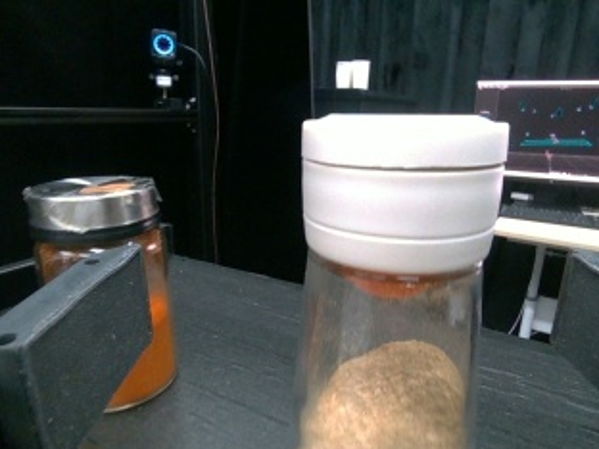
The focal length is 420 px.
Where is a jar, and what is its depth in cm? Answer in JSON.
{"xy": [402, 171], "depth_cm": 8.9}
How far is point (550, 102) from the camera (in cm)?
139.2
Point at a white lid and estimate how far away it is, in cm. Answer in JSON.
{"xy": [348, 139], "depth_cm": 9.2}
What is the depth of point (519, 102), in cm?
143.4
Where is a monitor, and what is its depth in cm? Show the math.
Position in the image: (588, 123)
Edges: (575, 81), (575, 183)
Apparent span = 183 - 81 = 102 px
Physical span ≈ 33.2 cm
Depth = focal length * physical span / apparent span = 420 * 33.2 / 102 = 136.7 cm
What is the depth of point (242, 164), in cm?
127.4
